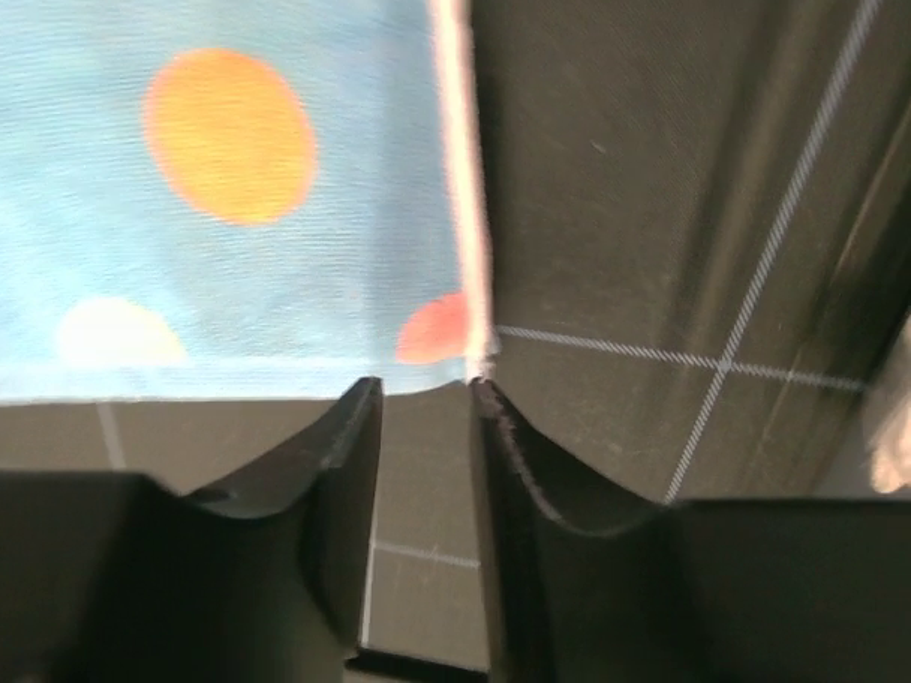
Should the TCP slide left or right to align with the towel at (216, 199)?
Left.

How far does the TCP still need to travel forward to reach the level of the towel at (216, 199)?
About 5.2 centimetres along the axis.

